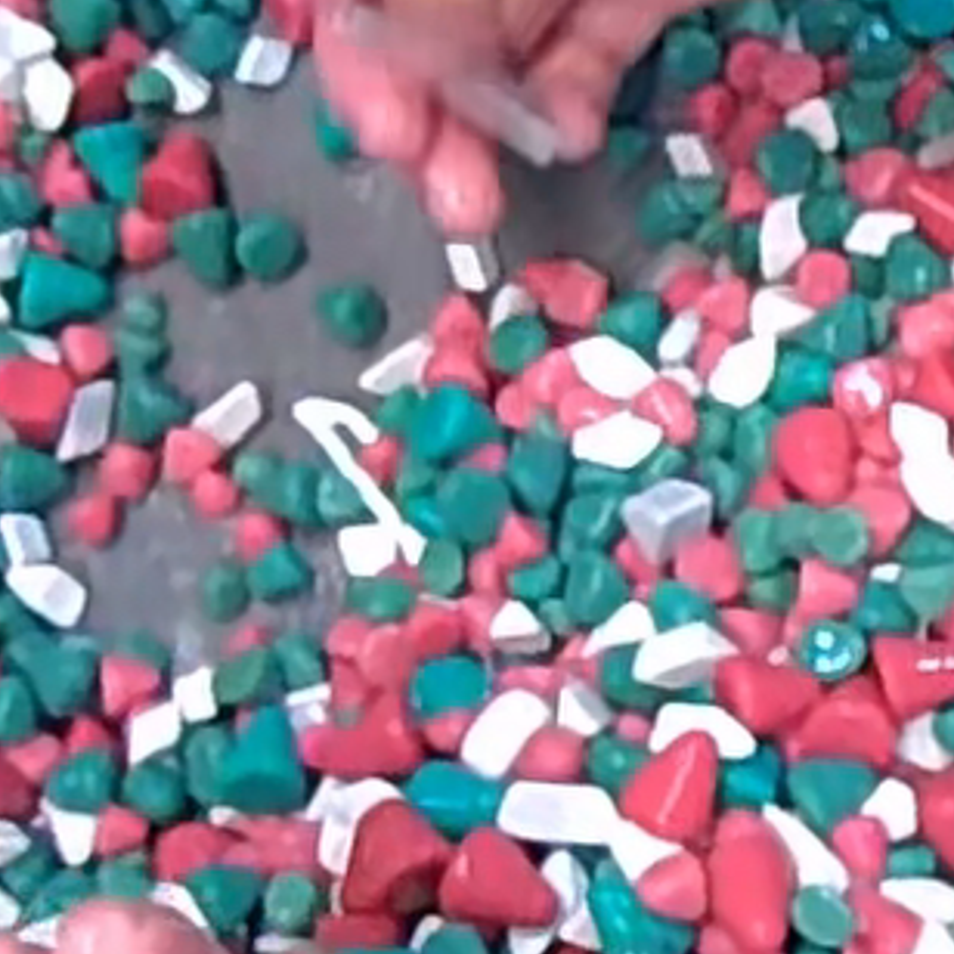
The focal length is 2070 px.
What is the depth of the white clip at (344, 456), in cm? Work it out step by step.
Opposite edges: (321, 397), (380, 573)
Physical size ≈ 3.3 cm
Size in the image = √((380 − 321)² + (573 − 397)²) = 186 px
Depth = focal length × physical size / size in the image = 2070 × 3.3 / 186 = 36.7 cm
